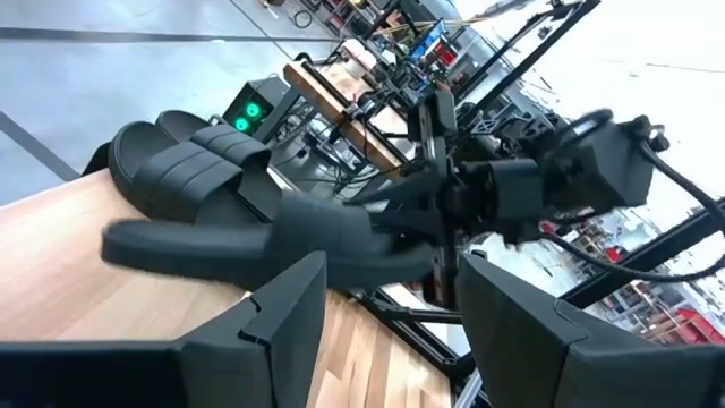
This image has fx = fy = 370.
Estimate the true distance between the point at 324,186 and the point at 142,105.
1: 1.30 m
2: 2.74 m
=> 1
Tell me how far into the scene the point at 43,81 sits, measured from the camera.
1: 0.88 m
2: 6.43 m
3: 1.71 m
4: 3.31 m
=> 3
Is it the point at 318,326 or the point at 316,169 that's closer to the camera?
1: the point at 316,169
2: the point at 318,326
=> 2
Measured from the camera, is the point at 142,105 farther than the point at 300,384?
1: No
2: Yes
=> 2
